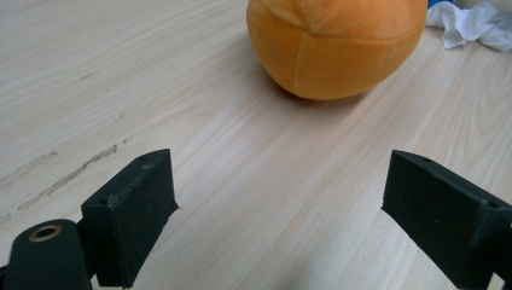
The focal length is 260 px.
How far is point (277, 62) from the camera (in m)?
0.17
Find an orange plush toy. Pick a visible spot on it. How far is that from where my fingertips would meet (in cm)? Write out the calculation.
Where the fingertips would meet: at (278, 162), depth ≈ 11.4 cm
Orange plush toy: at (332, 46), depth ≈ 15.1 cm
Ahead = object depth - fingertip depth = 15.1 - 11.4 = 3.7 cm
Right of the fingertips ≈ 3.5 cm
Down from the fingertips ≈ -6.5 cm
Distance = √(ahead² + right² + down²) = √(3.7² + 3.5² + (-6.5)²) = 8.3 cm
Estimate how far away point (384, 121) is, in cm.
21.0
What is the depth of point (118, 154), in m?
0.17
